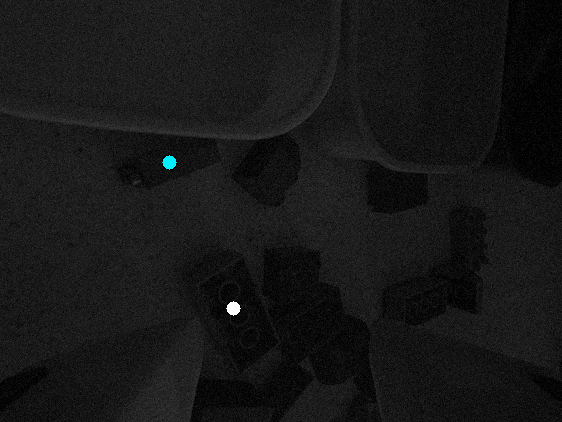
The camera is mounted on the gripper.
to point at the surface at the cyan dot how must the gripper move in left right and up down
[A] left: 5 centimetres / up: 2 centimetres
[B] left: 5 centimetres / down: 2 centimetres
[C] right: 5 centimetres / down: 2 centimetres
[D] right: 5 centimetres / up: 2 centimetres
A
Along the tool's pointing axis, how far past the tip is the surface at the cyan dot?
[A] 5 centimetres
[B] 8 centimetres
B
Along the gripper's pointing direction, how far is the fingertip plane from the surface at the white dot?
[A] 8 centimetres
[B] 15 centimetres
A
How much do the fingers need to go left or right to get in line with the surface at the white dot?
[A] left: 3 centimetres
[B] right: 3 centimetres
A
